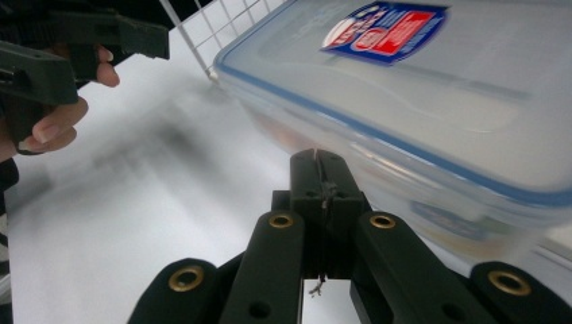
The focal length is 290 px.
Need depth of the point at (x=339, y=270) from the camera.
Around 8.3 cm.
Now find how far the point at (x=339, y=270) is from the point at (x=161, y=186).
Around 20.8 cm.
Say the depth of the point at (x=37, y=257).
Around 24.3 cm.
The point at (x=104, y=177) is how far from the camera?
Around 28.4 cm.
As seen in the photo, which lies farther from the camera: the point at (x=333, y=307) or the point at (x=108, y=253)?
The point at (x=108, y=253).
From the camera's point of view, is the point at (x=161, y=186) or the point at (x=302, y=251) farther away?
The point at (x=161, y=186).
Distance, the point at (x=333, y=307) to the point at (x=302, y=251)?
Around 10.8 cm.
